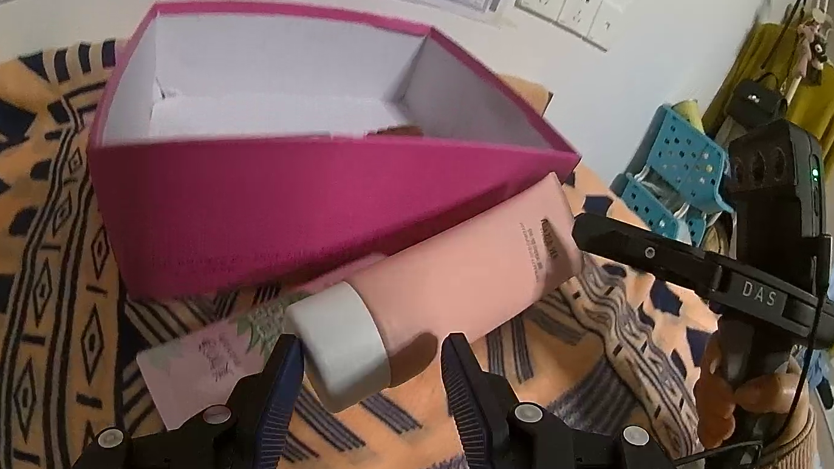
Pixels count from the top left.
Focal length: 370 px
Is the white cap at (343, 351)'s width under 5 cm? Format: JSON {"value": true}
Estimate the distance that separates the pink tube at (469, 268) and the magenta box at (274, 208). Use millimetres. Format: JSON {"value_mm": 91}
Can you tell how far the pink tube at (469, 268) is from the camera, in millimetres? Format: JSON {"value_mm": 146}
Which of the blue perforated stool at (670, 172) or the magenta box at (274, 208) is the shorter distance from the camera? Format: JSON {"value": "magenta box"}
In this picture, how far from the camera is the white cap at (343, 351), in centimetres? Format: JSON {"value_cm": 11.2}
